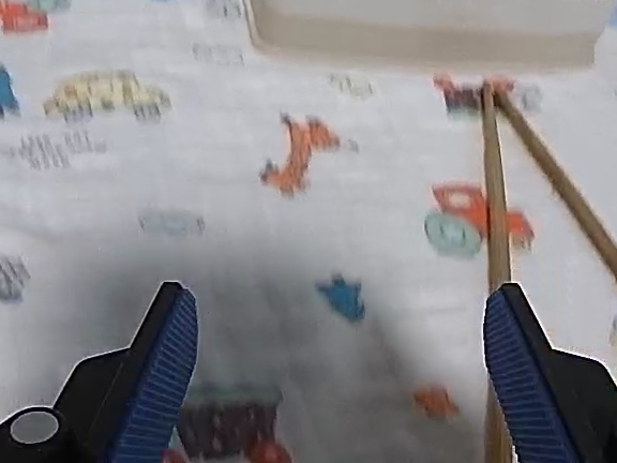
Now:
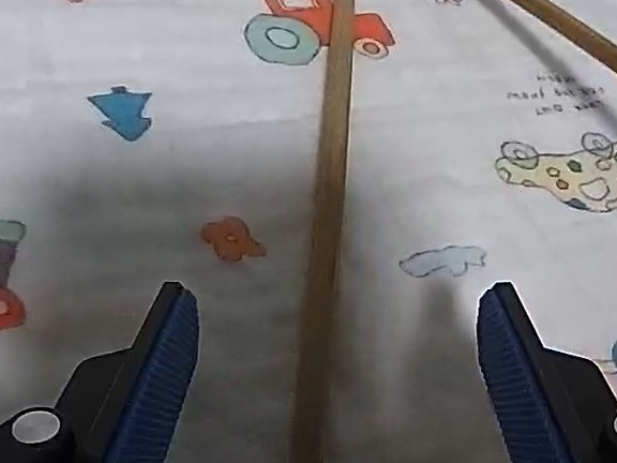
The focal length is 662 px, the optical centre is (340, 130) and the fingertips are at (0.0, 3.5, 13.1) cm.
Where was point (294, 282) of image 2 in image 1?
[479, 432]
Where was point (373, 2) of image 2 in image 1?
[516, 199]
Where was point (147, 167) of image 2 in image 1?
[366, 344]
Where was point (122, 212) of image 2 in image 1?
[352, 381]
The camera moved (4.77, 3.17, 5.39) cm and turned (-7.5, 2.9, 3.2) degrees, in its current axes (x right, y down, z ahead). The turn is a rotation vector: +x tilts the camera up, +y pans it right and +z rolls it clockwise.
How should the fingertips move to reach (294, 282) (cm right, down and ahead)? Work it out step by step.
Match in image 1: (479, 432)
Lens distortion: too large to triangulate
Depth ≈ 14.3 cm
Right of the camera = (x - centre x) · depth / focal length = (294 - 340) · 14.3 / 662 = -1.0 cm
Down from the camera = (y - centre y) · depth / focal length = (282 - 130) · 14.3 / 662 = 3.3 cm
Offset = (right, down, depth) - fingertips = (-1.0, 3.3, 14.3) - (0.0, 3.5, 13.1) = (-1.0, -0.2, 1.2) cm
Would closing now pinch that exact spot? maybe
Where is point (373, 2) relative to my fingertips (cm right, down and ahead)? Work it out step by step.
Match in image 1: (516, 199)
Lens distortion: small
Corrected for the turn = (516, 199) rotated by (7.5, -2.9, -3.2) degrees = (481, 103)
Shift in x = 481 - 373 = 108 px
Pixels from centre = 481 - 340 = 141 px
Depth = (focal length · move right - pixels from centre · move ahead) / shift = (662 · 4.77 - 141 · 5.39) / 108 = (3157.74 - 759.99) / 108 = 2397.75 / 108 = 22.2 cm
Right of the camera = (x - centre x) · depth / focal length = (373 - 340) · 22.2 / 662 = 1.1 cm
Down from the camera = (y - centre y) · depth / focal length = (2 - 130) · 22.2 / 662 = -4.3 cm
Offset = (right, down, depth) - fingertips = (1.1, -4.3, 22.2) - (0.0, 3.5, 13.1) = (1.1, -7.8, 9.1) cm
Would closing now pinch that exact spot? no
